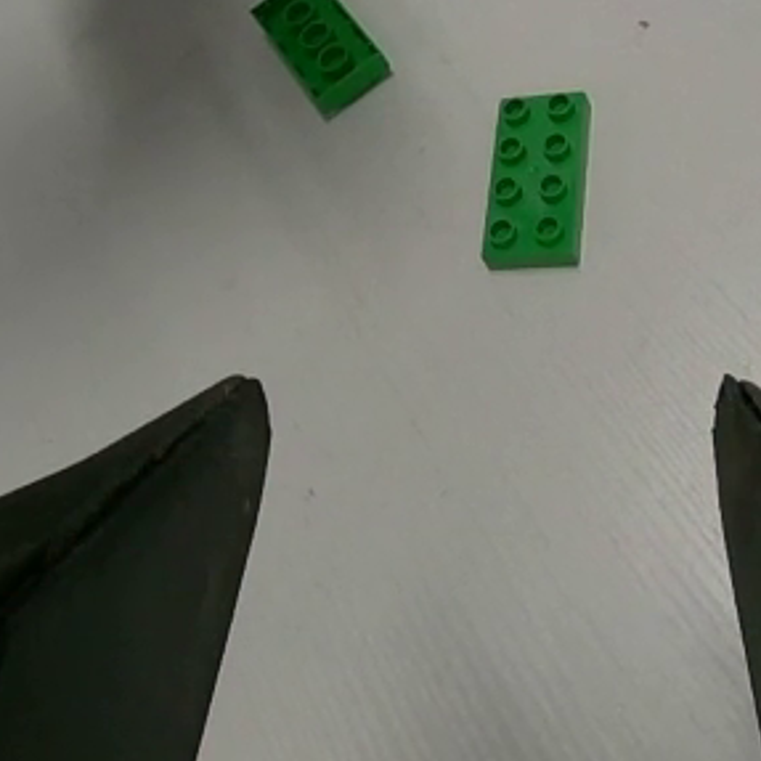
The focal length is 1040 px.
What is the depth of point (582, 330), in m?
0.334
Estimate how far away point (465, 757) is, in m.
0.288
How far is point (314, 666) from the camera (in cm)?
31.2
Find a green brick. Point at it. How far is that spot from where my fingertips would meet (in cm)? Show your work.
Where the fingertips would meet: at (489, 404), depth ≈ 14.9 cm
Green brick: at (536, 194), depth ≈ 35.1 cm
Ahead = object depth − fingertip depth = 35.1 − 14.9 = 20.2 cm
Right of the fingertips ≈ 0.7 cm
Down from the fingertips ≈ -4.8 cm
Straight-line distance = √(ahead² + right² + down²) = √(20.2² + 0.7² + (-4.8)²) = 20.8 cm
